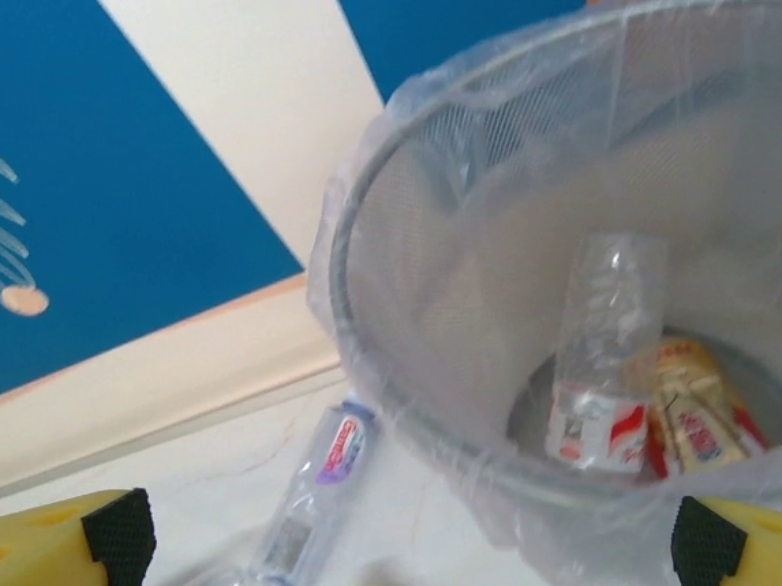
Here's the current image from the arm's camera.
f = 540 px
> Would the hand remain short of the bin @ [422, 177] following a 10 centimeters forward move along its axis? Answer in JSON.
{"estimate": true}
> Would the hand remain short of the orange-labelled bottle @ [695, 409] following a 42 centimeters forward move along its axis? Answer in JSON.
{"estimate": false}
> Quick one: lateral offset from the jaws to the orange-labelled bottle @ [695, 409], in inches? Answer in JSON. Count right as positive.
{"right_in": 7.6}
